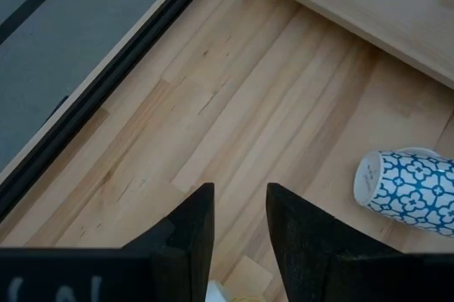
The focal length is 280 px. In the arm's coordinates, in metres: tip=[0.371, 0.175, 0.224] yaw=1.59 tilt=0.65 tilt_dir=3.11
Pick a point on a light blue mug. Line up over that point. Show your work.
Light blue mug: pixel (429, 190)
Spot straight below the gripper: (222, 224)
Error right in the picture ≈ 0.202 m
Error up in the picture ≈ 0.028 m
Picture right, in the arm's axes = (cos(yaw), sin(yaw)) = (cos(1.59), sin(1.59)) = (-0.019, 1.000)
Picture up, in the arm's axes = (-sin(yaw), cos(yaw)) = (-1.000, -0.019)
Move = error right · picture right + error up · picture up = 0.202 · (-0.019, 1.000) + 0.028 · (-1.000, -0.019) = (-0.032, 0.201) m
New position = tip + move = (0.371, 0.175) + (-0.032, 0.201) = (0.339, 0.376) m
Length of the move = √((-0.032)² + 0.201²) = 0.204 m
Lined up before the move (within 0.02 m)? 0.204 ≥ 0.02, so no
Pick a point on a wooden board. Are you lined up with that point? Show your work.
Wooden board: pixel (429, 27)
Spot straight below the gripper: (222, 224)
Error right in the picture ≈ 0.263 m
Error up in the picture ≈ 0.240 m
Picture right, in the arm's axes = (cos(yaw), sin(yaw)) = (cos(1.59), sin(1.59)) = (-0.019, 1.000)
Picture up, in the arm's axes = (-sin(yaw), cos(yaw)) = (-1.000, -0.019)
Move = error right · picture right + error up · picture up = 0.263 · (-0.019, 1.000) + 0.240 · (-1.000, -0.019) = (-0.245, 0.258) m
New position = tip + move = (0.371, 0.175) + (-0.245, 0.258) = (0.126, 0.433) m
Length of the move = √((-0.245)² + 0.258²) = 0.356 m
Lined up (within 0.02 m)? 0.356 ≥ 0.02, so no
